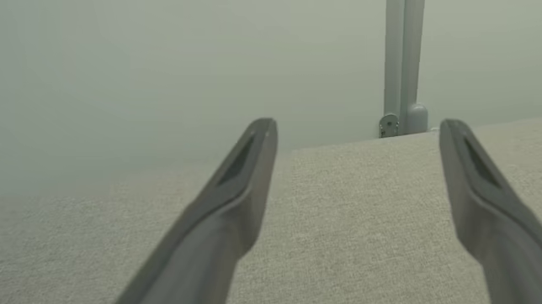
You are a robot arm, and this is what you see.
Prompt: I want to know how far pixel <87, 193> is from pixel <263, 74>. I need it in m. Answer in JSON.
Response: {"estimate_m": 0.341}

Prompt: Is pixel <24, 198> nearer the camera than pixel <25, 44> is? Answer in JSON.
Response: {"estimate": true}

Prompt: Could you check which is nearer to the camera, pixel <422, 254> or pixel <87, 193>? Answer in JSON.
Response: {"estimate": "pixel <422, 254>"}

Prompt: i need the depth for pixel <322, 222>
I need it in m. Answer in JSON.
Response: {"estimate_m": 0.309}

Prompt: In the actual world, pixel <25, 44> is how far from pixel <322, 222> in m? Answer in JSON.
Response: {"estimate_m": 0.529}

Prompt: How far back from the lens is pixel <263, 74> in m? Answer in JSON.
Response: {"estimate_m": 0.658}

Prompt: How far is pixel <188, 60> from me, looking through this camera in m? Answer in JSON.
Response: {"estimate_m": 0.641}

